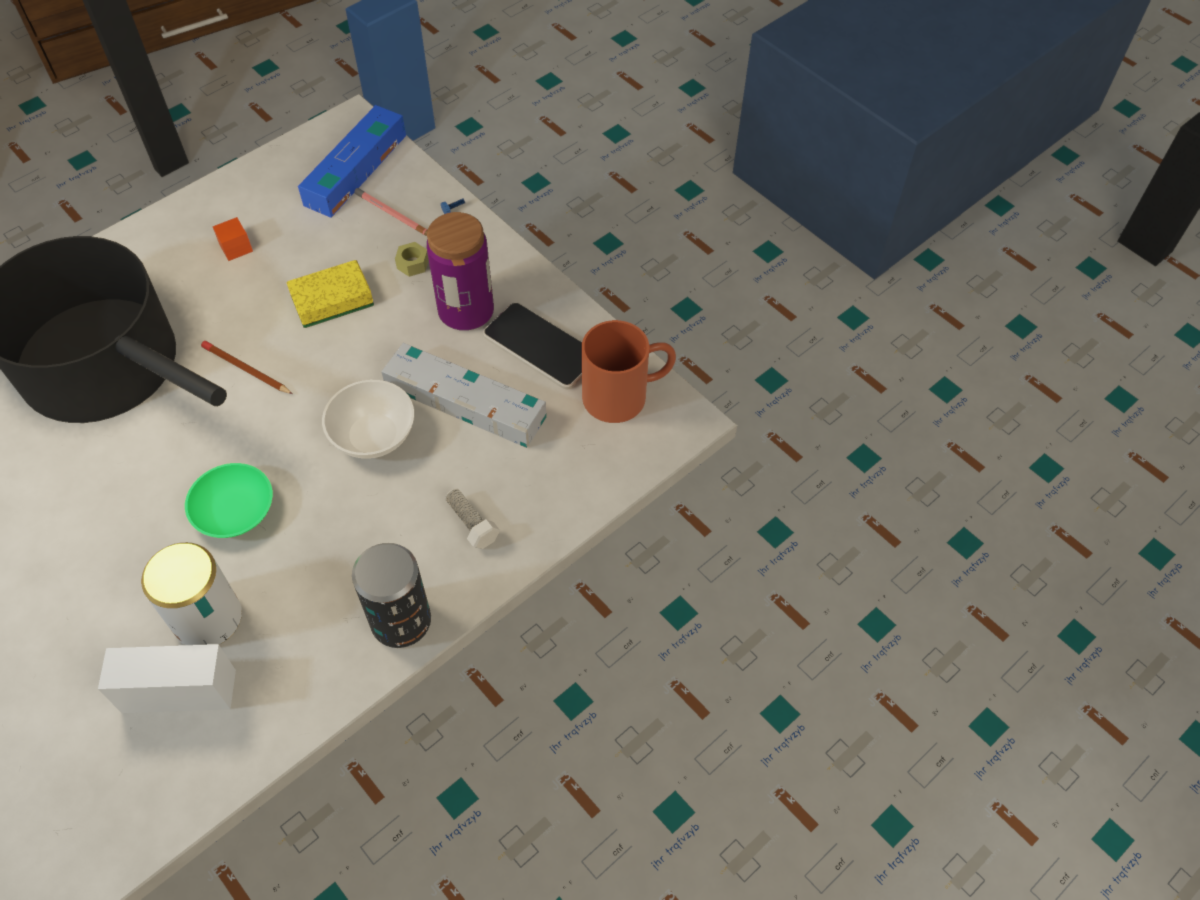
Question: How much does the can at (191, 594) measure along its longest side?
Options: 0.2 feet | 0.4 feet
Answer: 0.4 feet

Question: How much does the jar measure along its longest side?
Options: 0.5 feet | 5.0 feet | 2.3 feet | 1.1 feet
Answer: 0.5 feet

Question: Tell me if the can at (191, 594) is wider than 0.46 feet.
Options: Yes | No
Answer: No

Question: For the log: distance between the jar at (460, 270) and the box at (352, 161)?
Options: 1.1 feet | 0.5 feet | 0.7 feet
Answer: 1.1 feet

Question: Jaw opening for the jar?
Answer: 0.2 feet

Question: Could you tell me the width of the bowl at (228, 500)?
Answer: 0.3 feet

